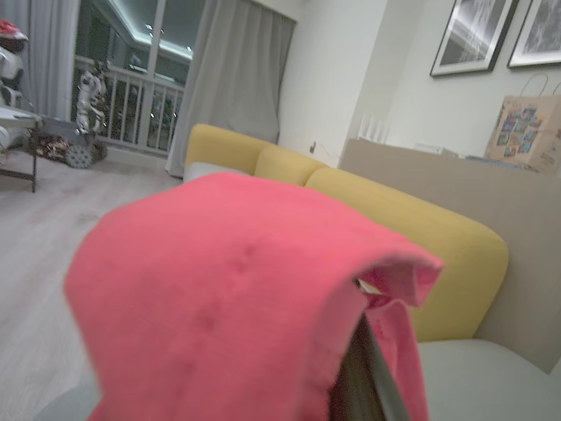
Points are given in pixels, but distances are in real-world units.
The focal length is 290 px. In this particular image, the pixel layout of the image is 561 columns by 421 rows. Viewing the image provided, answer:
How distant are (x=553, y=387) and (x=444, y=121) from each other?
1.36 meters

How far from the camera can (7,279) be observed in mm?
1168

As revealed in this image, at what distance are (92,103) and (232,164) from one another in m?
1.38

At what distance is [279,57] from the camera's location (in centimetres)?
341.7

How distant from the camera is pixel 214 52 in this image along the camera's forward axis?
10.541 ft

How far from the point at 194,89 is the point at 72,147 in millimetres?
1271

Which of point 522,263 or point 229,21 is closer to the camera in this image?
point 522,263

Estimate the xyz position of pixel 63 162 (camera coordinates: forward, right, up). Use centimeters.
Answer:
(280.8, -193.0, 43.1)

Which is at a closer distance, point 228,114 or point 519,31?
point 519,31

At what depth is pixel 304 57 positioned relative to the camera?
2.99m

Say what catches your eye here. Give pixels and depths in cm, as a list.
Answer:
- printed paper bag (533, 132): 101.5 cm

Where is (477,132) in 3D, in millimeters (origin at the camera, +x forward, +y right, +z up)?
(1372, 994, 394)

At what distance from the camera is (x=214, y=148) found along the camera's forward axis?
2.76 meters

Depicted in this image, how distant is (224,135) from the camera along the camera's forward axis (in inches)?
108.49

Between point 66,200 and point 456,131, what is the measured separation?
2415 millimetres

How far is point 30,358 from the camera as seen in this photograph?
865 mm

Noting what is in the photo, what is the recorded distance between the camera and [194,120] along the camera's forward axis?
10.914ft

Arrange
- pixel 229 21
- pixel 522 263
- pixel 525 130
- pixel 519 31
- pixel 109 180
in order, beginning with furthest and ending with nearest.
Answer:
1. pixel 229 21
2. pixel 109 180
3. pixel 519 31
4. pixel 525 130
5. pixel 522 263
